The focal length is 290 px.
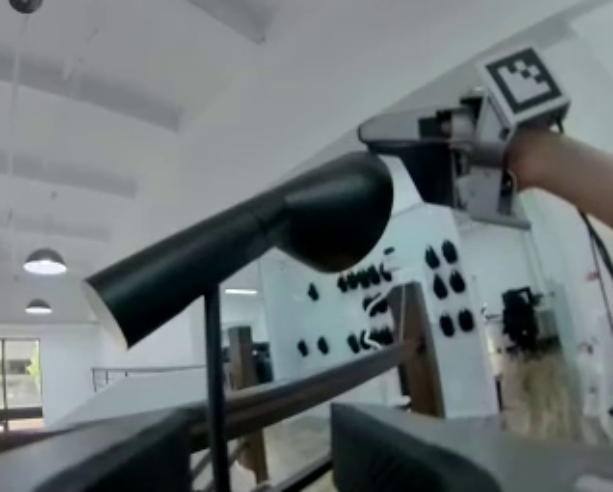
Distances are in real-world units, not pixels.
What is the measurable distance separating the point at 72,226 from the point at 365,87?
17.615 ft

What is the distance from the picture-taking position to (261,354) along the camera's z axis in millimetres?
5076

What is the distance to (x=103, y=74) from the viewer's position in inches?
93.15

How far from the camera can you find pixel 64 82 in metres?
2.219

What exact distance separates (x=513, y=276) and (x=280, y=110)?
20.692ft

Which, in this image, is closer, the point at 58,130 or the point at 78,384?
the point at 58,130

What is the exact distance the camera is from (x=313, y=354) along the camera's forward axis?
418.9cm

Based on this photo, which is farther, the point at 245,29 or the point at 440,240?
the point at 440,240

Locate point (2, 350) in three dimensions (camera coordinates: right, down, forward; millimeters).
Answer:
(-7100, 2437, 4371)

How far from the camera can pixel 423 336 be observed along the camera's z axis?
1.395 m

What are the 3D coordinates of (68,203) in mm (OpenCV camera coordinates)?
(-3808, -761, 3745)

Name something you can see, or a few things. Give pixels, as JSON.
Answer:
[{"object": "thin stem", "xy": [216, 413]}]

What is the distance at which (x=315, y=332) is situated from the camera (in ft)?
13.924

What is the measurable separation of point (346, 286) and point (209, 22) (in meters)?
3.503

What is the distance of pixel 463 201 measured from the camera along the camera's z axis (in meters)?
0.262

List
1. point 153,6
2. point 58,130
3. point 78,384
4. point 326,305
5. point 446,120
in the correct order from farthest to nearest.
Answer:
point 78,384 → point 326,305 → point 58,130 → point 153,6 → point 446,120

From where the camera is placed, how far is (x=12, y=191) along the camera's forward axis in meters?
3.051

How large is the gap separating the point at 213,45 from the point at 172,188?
167.6cm
